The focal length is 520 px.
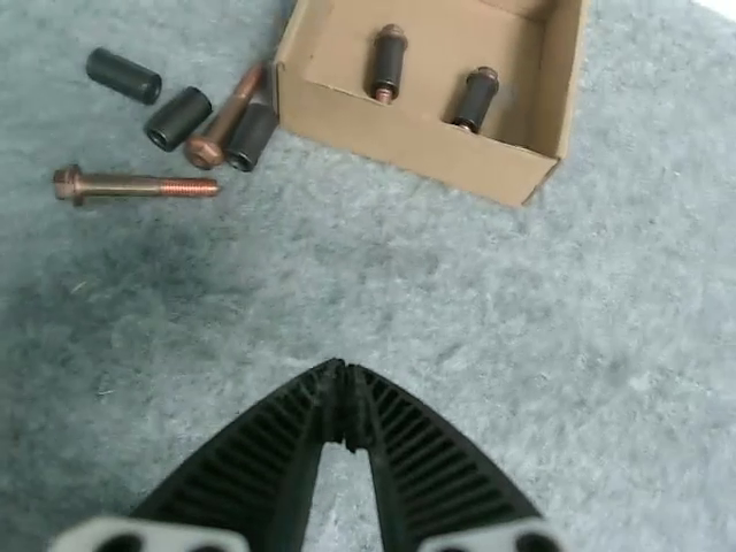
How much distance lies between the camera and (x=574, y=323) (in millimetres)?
288

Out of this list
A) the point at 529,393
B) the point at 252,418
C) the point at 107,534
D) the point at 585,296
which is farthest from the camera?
the point at 585,296

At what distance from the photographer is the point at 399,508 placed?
0.281 feet

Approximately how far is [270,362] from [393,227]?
0.099 meters

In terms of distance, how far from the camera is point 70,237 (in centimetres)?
25.1

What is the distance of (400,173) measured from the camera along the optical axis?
0.299 metres

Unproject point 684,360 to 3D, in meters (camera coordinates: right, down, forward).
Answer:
(0.172, 0.048, 0.295)

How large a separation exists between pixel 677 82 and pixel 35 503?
1.479 ft

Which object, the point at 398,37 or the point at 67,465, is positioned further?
the point at 398,37

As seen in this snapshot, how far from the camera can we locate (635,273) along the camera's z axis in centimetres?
30.8

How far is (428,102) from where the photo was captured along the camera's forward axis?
1.036ft

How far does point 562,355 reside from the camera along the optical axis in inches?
11.01

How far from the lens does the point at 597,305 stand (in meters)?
0.295

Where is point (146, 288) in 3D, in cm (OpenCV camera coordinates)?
(-11.3, 0.6, 24.9)

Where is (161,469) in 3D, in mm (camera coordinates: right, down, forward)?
(-95, 84, 226)

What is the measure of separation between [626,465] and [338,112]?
0.762 ft

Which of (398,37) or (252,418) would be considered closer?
(252,418)

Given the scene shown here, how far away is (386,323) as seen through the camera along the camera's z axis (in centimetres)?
26.7

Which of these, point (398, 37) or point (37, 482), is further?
point (398, 37)

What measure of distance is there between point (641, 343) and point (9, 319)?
1.048 feet

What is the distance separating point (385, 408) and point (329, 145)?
214 mm

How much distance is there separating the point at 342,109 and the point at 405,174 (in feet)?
0.181

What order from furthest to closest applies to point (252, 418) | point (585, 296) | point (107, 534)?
point (585, 296) > point (252, 418) > point (107, 534)
